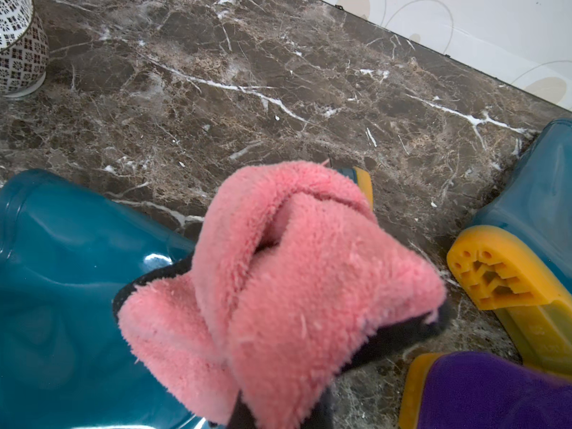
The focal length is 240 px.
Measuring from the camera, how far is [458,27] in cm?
37.5

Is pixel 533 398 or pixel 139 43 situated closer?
pixel 533 398

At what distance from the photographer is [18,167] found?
0.720 feet

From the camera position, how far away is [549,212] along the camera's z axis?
10.69 inches

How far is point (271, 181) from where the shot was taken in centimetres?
8.0

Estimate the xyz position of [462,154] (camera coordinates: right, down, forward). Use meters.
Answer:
(0.227, -0.072, 0.319)

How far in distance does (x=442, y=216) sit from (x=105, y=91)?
1.328 ft

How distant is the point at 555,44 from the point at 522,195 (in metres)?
0.257

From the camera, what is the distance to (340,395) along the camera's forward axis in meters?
0.210

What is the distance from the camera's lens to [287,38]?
0.332m

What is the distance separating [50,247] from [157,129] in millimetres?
143

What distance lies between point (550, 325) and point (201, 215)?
321 mm

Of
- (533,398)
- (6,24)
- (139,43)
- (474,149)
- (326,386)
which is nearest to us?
(326,386)

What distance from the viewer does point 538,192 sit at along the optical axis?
278 mm

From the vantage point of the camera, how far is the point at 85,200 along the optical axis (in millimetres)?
183

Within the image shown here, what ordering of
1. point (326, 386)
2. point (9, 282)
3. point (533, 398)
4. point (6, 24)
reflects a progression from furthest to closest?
1. point (6, 24)
2. point (9, 282)
3. point (533, 398)
4. point (326, 386)

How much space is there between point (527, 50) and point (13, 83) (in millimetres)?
646

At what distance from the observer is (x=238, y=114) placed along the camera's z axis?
0.280m

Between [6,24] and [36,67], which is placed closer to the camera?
[6,24]

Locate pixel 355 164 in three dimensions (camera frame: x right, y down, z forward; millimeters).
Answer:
(81, -55, 286)

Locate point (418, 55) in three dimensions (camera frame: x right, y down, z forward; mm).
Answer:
(197, -221, 365)

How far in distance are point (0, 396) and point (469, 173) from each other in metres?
0.473

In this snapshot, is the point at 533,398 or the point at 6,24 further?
the point at 6,24
